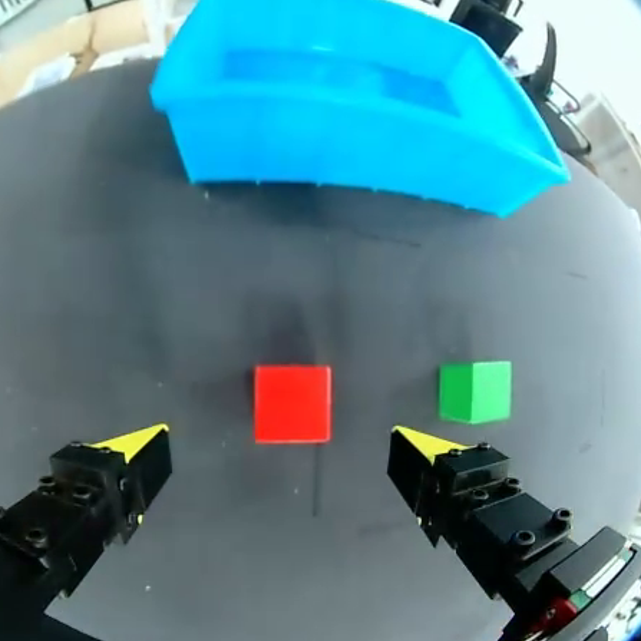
> The green cube located at (478, 392) is the target. Which way does the red cube located at (294, 403) have to move in the image to reach it, right or left?
Right
> In terms of width, is the red cube located at (294, 403) smaller than 1.4 cm?
No
